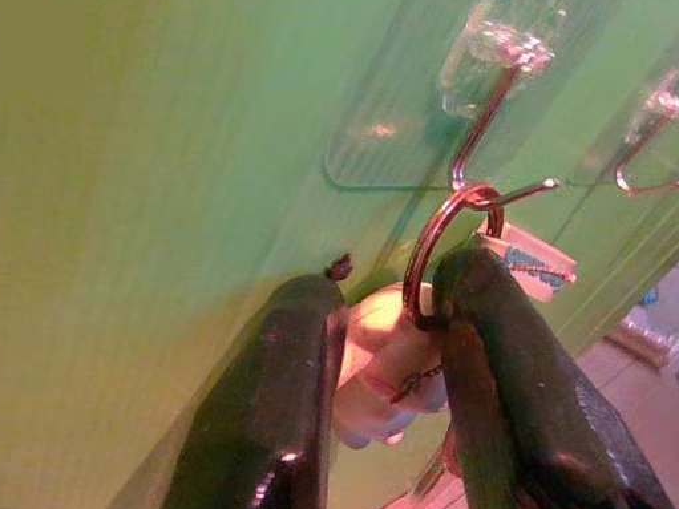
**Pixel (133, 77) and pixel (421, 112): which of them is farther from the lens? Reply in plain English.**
Probably pixel (421, 112).

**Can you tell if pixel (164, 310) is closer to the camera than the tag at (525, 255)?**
yes

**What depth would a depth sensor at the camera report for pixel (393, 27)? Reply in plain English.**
It's about 7.8cm away.

